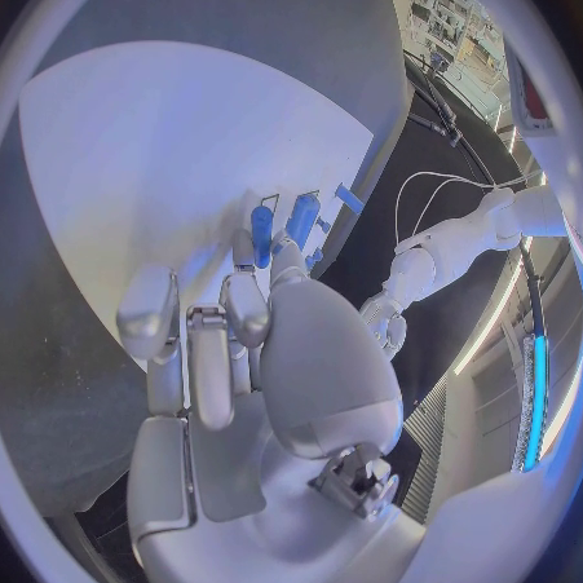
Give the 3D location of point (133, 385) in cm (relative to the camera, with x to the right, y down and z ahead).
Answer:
(-14.9, 7.4, 11.5)

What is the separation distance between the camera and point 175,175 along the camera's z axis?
63 millimetres

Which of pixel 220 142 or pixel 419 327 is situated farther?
pixel 419 327

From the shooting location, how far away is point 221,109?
61 millimetres

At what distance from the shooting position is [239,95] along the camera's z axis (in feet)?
0.204

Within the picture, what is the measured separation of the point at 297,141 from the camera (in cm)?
11.8

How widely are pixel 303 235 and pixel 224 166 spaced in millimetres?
89

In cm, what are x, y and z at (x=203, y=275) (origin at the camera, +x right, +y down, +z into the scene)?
(-6.7, -0.9, 12.2)

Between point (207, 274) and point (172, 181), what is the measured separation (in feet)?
0.230

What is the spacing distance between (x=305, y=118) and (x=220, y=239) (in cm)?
10.0

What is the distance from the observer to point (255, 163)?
0.100m

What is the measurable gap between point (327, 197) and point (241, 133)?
0.591 ft

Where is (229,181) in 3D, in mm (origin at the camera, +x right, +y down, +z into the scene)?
(-37, -53, 92)

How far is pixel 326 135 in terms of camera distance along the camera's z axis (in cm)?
14.2

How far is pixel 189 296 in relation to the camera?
0.121 metres

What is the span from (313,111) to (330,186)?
0.117m

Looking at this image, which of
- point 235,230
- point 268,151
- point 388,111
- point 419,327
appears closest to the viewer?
point 268,151

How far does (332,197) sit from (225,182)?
0.201m

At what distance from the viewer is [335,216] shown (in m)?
0.338

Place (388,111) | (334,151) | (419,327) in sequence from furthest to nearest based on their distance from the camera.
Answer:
(419,327) → (388,111) → (334,151)

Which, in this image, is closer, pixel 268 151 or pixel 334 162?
pixel 268 151

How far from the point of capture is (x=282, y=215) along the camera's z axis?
164 millimetres

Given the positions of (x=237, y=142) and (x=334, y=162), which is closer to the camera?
(x=237, y=142)
